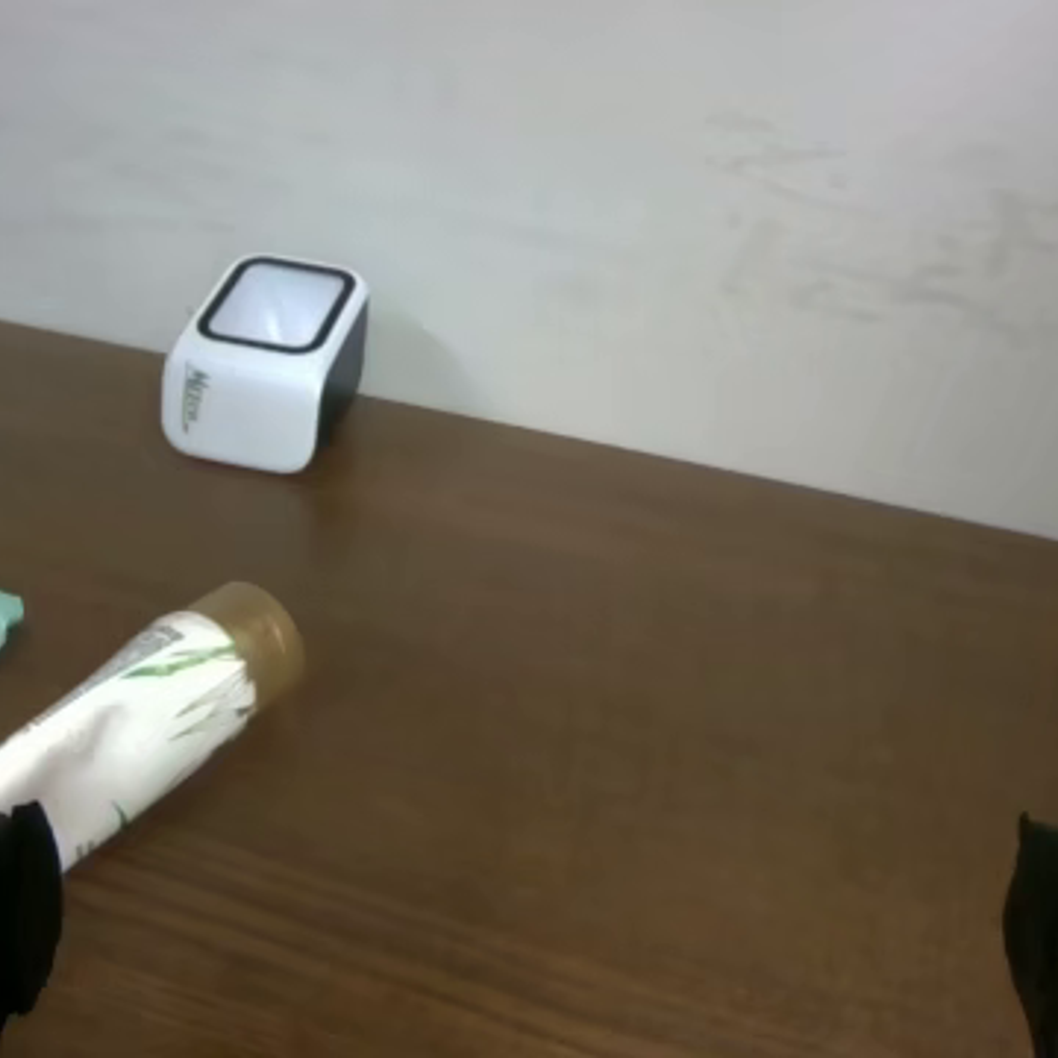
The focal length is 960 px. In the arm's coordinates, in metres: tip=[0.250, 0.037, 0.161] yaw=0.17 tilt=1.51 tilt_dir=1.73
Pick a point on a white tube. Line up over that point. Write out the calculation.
White tube: at (121, 739)
Going straight down, the gripper lands: below the image
Gap right in the image ≈ -0.103 m
Gap up in the image ≈ 0.155 m
Image right, in the arm's axes = (cos(yaw), sin(yaw)) = (cos(0.17), sin(0.17)) = (0.986, 0.169)
Image up, in the arm's axes = (-sin(yaw), cos(yaw)) = (-0.169, 0.986)
Move = gap right × image right + gap up × image up = -0.103 × (0.986, 0.169) + 0.155 × (-0.169, 0.986) = (-0.128, 0.135) m
Target = tip + move = (0.250, 0.037) + (-0.128, 0.135) = (0.122, 0.172) m
Distance to move = √((-0.128)² + 0.135²) = 0.186 m
Lined up before moving (within 0.02 m)? 0.186 ≥ 0.02, so no
